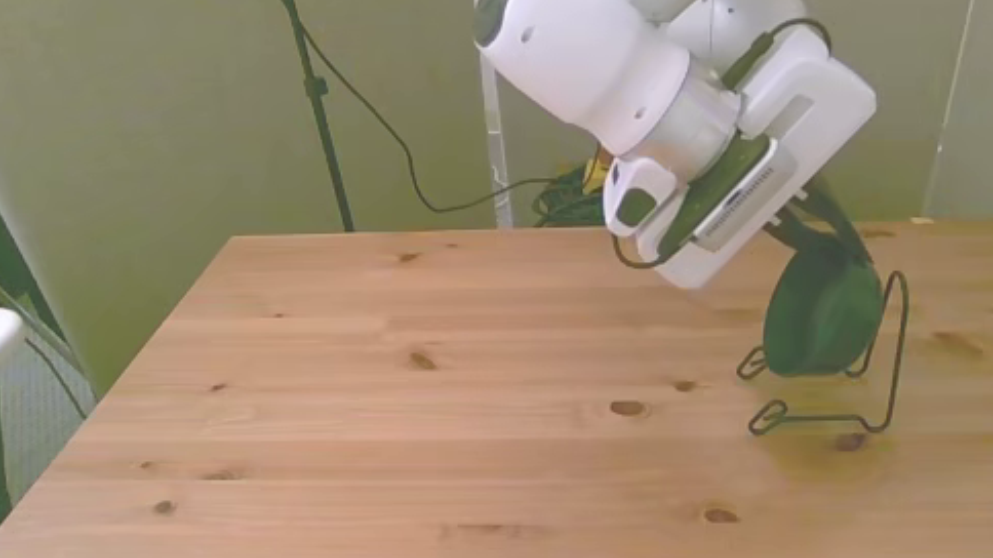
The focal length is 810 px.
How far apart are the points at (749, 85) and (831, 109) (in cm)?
5.7
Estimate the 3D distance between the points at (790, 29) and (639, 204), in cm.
15.1
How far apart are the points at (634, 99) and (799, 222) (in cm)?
17.0
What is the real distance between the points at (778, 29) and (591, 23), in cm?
12.7
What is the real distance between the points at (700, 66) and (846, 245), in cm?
18.5
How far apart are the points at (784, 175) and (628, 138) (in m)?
0.121
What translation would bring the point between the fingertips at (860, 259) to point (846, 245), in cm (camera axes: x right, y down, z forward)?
-1.8, -1.0, -2.1
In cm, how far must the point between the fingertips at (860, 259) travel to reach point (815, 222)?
6.1
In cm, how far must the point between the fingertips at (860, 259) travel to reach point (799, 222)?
7.1
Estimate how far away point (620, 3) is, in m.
0.509
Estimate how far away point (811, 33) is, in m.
0.529
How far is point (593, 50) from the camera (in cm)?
49.4
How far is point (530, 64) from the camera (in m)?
0.499
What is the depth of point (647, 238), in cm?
59.1
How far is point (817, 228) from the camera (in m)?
0.622
